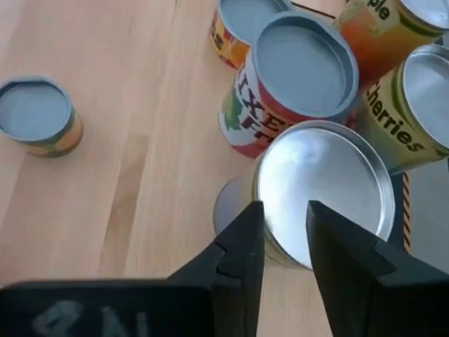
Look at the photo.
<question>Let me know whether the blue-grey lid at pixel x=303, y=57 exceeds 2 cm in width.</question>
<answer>yep</answer>
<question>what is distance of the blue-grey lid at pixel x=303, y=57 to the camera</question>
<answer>It's roughly 17.1 cm from the lens.</answer>
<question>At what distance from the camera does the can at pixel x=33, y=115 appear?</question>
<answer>Depth: 27.6 cm.</answer>
